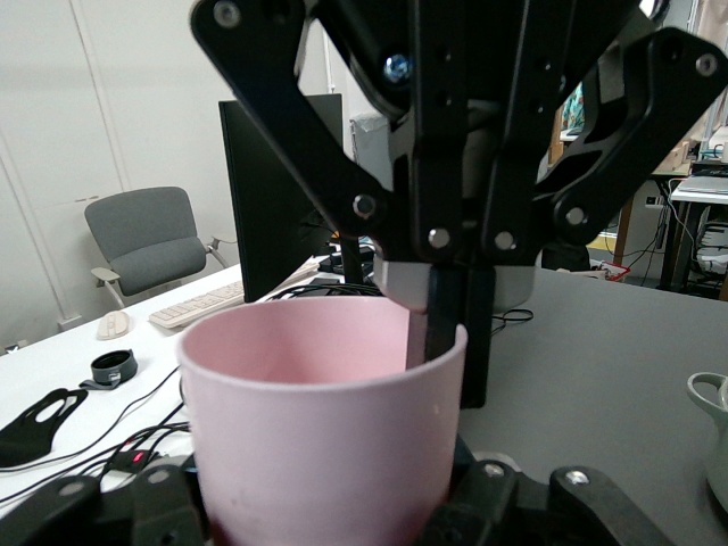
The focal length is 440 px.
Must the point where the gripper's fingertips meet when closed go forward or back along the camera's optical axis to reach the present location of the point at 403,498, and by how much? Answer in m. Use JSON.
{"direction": "back", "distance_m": 0.070}

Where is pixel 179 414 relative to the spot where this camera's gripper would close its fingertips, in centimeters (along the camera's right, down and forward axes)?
(-29.4, 15.9, 54.4)

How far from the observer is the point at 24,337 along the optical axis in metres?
1.846

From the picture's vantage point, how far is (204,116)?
228.3cm

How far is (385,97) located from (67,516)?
120 millimetres

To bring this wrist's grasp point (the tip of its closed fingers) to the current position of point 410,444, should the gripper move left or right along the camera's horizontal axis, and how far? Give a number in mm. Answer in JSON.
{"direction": "right", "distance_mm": 19}

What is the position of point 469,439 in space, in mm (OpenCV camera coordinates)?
(141, 224, 608)

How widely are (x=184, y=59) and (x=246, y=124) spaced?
1.852 metres

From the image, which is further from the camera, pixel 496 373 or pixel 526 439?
pixel 496 373

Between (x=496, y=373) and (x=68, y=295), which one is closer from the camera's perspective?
(x=496, y=373)

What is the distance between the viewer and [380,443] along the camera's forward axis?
3.45 inches

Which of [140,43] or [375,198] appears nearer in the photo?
[375,198]

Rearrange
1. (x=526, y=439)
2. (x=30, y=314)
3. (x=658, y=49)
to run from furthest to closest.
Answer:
1. (x=30, y=314)
2. (x=526, y=439)
3. (x=658, y=49)

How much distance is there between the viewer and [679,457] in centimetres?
55.1

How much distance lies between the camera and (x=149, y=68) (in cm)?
203.5

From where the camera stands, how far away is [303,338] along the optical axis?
5.80 inches

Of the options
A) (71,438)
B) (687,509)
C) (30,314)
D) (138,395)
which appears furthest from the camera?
(30,314)

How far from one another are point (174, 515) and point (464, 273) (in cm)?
8.8

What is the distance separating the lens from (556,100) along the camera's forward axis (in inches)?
4.25

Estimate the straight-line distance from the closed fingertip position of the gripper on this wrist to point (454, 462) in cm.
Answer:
5.7

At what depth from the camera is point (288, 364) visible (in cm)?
14.5

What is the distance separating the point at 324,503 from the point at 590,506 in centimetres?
5.8

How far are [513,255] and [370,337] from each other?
0.178ft

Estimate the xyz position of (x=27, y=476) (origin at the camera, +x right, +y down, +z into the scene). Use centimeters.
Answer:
(-47.5, 27.7, 61.2)

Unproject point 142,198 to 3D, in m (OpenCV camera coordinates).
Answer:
(-1.013, -0.357, 1.973)

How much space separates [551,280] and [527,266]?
3.385ft

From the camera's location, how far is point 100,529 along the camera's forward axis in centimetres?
10.1
